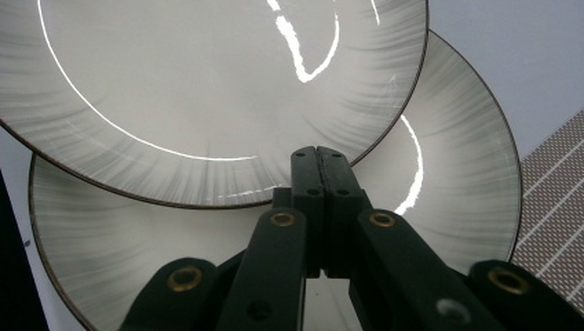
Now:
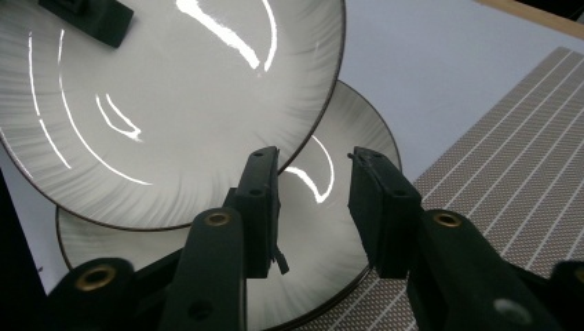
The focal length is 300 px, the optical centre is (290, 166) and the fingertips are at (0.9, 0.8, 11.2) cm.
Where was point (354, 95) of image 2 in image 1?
[448, 53]
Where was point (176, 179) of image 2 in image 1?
[202, 150]
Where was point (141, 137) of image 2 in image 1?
[151, 91]
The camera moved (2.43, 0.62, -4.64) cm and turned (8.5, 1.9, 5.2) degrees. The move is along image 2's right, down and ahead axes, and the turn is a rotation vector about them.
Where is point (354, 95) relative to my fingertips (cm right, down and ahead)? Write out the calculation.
Match in image 1: (448, 53)
Lens distortion: small
Corrected for the turn = (448, 53) rotated by (-8.5, -1.9, -5.2) degrees = (420, 90)
Parallax in x = 420 − 354 = 66 px
Pixels from centre = 420 − 290 = 130 px
Depth = (focal length × move right − pixels from centre × move ahead) ÷ parallax = (300 × 2.43 − 130 × (-4.64)) ÷ 66 = (729 − (-603.2)) ÷ 66 = 1332.2 ÷ 66 = 20.2 cm
Right of the camera = (x − centre x) × depth ÷ focal length = (354 − 290) × 20.2 ÷ 300 = 4.3 cm
Down from the camera = (y − centre y) × depth ÷ focal length = (95 − 166) × 20.2 ÷ 300 = -4.8 cm
Offset = (right, down, depth) − fingertips = (4.3, -4.8, 20.2) − (0.9, 0.8, 11.2) = (3.4, -5.6, 9.0) cm
Would closing now pinch that exact spot? no
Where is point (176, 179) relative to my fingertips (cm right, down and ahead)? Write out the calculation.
Match in image 1: (202, 150)
Lens distortion: small
Corrected for the turn = (202, 150) rotated by (-8.5, -1.9, -5.2) degrees = (192, 203)
Parallax in y = 203 − 179 = 24 px
Pixels from centre = 203 − 166 = 37 px
Depth = (focal length × move down − pixels from centre × move ahead) ÷ parallax = (300 × 0.62 − 37 × (-4.64)) ÷ 24 = (186 − (-171.68)) ÷ 24 = 357.68 ÷ 24 = 14.9 cm
Right of the camera = (x − centre x) × depth ÷ focal length = (176 − 290) × 14.9 ÷ 300 = -5.7 cm
Down from the camera = (y − centre y) × depth ÷ focal length = (179 − 166) × 14.9 ÷ 300 = 0.6 cm
Offset = (right, down, depth) − fingertips = (-5.7, 0.6, 14.9) − (0.9, 0.8, 11.2) = (-6.6, -0.2, 3.7) cm
Would closing now pinch that exact spot? no
